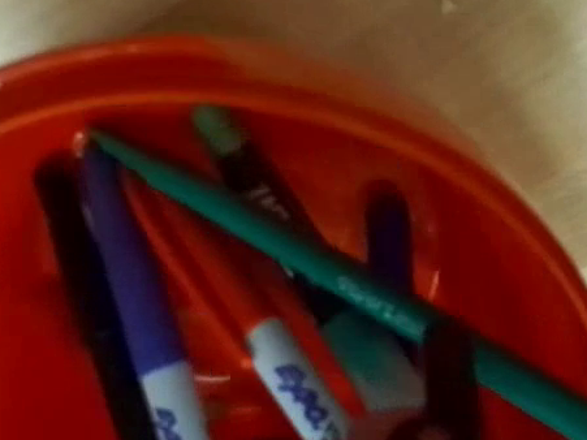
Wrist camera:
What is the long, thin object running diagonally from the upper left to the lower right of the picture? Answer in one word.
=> Pencil
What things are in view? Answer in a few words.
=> Red container, green pencil, markers, light tabletop
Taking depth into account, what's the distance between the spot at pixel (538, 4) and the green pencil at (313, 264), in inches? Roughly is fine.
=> 3 in.
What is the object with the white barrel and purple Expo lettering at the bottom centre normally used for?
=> It is normally used for writing on a whiteboard.
